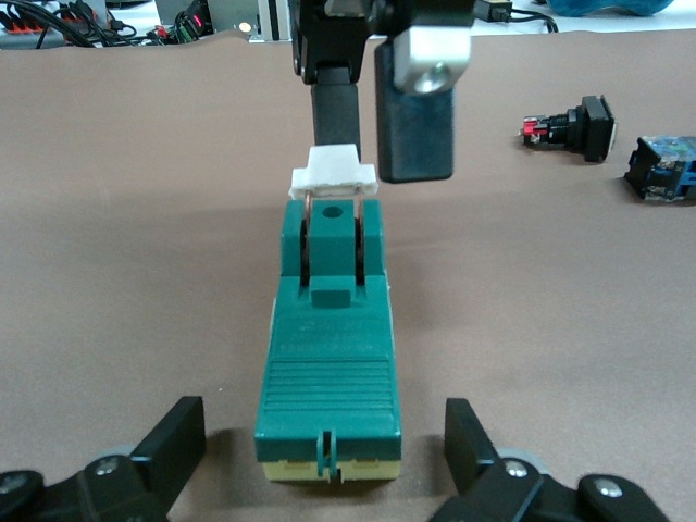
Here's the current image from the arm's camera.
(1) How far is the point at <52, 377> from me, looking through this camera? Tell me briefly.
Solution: It's 0.176 m away.
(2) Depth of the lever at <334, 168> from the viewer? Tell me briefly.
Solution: 0.199 m or so.
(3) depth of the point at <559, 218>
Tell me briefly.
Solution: The camera is 0.262 m from the point at <559, 218>.
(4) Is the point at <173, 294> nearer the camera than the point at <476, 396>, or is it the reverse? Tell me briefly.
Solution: It's the point at <476, 396>.
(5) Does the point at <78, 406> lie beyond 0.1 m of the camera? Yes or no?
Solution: yes
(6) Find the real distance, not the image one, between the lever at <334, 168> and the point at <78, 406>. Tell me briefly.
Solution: I get 0.146 m.
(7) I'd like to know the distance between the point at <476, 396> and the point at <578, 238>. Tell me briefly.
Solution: It's about 0.133 m.
